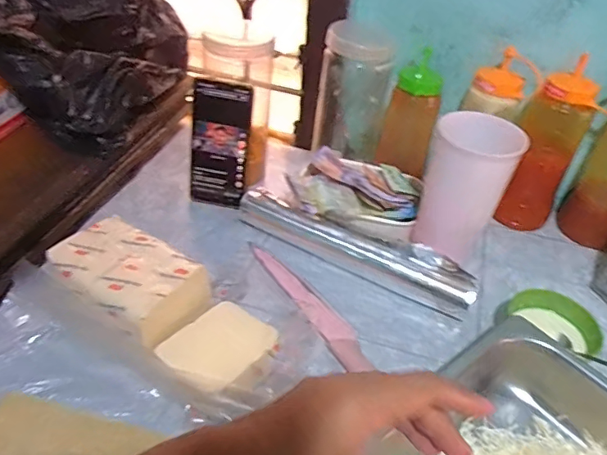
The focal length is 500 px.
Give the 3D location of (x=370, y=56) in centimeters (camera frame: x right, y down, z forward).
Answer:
(8.6, -22.0, 64.5)

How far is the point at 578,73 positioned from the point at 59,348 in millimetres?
655

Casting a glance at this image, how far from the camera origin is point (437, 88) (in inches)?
26.01

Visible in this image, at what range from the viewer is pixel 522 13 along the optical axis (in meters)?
0.621

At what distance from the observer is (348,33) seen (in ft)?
2.261

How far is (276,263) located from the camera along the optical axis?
60.8cm

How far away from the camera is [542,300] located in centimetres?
54.3

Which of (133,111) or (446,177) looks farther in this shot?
(133,111)

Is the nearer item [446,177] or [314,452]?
[314,452]

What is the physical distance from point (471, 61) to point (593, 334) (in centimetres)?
37.4

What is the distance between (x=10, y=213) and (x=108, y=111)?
165 millimetres

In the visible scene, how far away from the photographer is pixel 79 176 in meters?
0.593

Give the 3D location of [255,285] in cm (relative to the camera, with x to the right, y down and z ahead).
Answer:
(-5.5, 6.7, 58.4)

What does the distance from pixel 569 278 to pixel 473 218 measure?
19.2cm

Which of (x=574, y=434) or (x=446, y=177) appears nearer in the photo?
(x=574, y=434)

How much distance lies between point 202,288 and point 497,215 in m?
0.436

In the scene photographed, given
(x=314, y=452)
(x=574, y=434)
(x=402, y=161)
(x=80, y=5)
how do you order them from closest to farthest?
(x=314, y=452)
(x=574, y=434)
(x=80, y=5)
(x=402, y=161)

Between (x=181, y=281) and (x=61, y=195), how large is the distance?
20.5cm

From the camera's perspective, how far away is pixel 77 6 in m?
0.647

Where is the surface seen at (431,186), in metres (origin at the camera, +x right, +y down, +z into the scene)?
(0.145, -0.047, 0.567)

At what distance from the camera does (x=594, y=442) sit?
17.92 inches

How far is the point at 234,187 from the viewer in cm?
67.8

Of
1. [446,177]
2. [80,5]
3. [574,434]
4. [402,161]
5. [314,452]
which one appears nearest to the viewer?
[314,452]
